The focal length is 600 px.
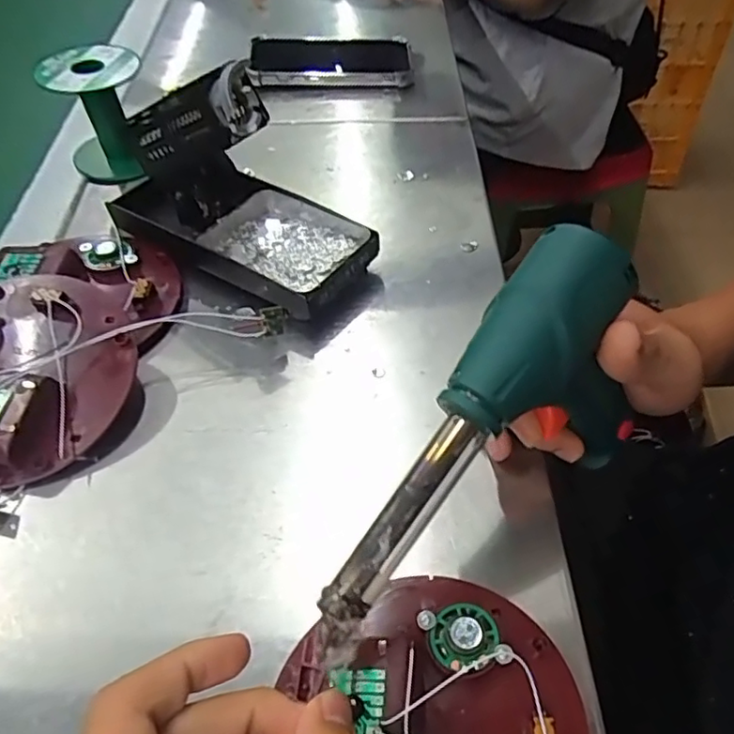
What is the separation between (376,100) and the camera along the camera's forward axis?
0.579 meters

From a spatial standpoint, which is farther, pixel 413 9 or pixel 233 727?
pixel 413 9

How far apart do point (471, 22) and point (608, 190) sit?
0.366m

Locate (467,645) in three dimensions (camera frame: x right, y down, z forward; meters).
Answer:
(0.040, 0.112, 0.229)

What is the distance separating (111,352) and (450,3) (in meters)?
0.736

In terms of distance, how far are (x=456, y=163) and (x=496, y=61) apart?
46.4 centimetres

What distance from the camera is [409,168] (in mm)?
487

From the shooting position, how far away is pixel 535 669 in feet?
0.761

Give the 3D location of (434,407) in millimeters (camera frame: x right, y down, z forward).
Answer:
(37, 23, 329)

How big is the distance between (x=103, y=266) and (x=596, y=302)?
1.022 ft

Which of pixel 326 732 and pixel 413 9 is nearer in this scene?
pixel 326 732

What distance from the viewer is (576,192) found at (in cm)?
101.7

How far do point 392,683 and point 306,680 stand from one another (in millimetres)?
33

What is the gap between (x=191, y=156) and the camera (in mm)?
407

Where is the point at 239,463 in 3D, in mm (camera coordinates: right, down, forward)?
(-64, 50, 313)

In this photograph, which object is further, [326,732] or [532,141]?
[532,141]

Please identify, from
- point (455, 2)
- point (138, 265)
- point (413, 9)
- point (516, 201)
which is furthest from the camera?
point (516, 201)

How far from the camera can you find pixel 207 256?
1.289 feet

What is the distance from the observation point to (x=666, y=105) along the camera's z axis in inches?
63.75

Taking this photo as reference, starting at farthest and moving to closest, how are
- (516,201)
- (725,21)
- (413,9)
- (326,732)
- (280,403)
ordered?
(725,21), (516,201), (413,9), (280,403), (326,732)

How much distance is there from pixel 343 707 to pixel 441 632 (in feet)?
0.183

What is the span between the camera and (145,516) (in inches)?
11.84

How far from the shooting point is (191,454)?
1.054 ft
